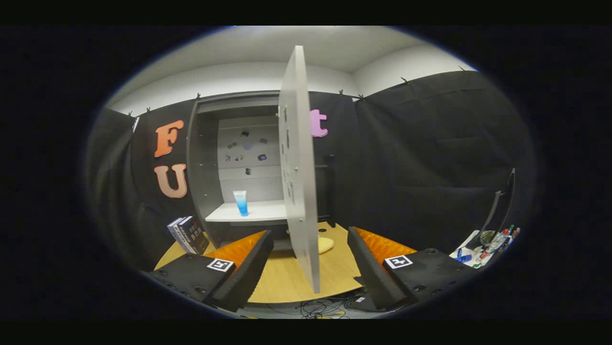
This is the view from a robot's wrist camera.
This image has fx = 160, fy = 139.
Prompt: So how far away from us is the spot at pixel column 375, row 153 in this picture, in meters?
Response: 1.139 m.

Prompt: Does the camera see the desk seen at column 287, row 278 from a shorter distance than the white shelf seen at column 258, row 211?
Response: Yes.

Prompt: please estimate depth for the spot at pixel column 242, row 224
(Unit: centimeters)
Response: 87.4 cm.

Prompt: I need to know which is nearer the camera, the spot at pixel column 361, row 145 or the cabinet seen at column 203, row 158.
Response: The cabinet seen at column 203, row 158.

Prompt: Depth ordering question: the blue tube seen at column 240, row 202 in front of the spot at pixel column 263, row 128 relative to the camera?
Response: Yes.

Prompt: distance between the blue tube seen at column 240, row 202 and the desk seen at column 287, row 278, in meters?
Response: 0.401 m.

